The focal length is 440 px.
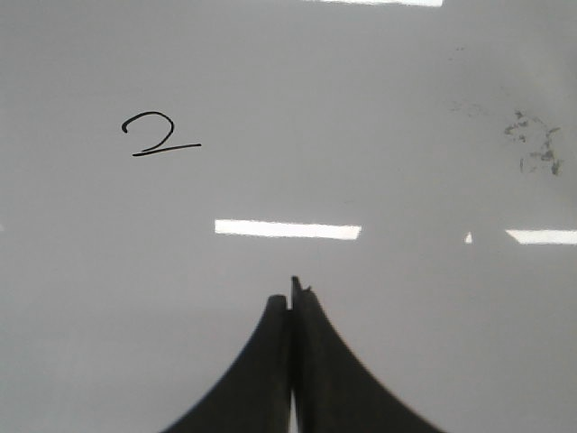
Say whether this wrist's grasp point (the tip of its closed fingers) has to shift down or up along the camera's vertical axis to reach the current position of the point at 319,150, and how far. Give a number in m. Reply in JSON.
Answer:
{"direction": "up", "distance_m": 0.081}

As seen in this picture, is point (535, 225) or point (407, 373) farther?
point (535, 225)

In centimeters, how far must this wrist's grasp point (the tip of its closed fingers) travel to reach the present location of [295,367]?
2.6

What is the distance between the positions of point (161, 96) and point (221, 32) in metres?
0.079

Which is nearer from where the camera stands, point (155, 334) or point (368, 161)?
point (155, 334)

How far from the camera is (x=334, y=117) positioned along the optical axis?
1.290ft

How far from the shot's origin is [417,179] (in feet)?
1.282

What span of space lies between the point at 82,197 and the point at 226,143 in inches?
4.94

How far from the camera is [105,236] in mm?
363

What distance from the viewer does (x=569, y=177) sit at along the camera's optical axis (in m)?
0.401

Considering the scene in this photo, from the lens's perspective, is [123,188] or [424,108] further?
[424,108]

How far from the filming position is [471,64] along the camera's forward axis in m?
0.411

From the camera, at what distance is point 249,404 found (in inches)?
2.67

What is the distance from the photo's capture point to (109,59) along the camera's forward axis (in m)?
0.385

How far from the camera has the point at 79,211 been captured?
364 mm

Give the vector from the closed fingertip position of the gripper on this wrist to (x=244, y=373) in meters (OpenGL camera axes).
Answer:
(-0.010, 0.003, 0.039)

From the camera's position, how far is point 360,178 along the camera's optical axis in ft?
1.270

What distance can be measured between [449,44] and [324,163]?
0.537ft

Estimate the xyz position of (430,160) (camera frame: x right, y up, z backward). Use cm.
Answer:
(12.8, 4.1, -39.4)

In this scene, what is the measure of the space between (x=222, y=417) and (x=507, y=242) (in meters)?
0.380

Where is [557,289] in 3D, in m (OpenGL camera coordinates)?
(0.234, -0.071, -0.385)

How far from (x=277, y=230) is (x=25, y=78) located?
0.247 m

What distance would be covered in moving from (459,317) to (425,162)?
134mm

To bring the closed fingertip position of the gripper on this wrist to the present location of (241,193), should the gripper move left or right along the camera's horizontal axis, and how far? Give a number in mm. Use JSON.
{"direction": "left", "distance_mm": 41}

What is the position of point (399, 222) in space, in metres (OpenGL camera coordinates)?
(0.099, -0.014, -0.384)
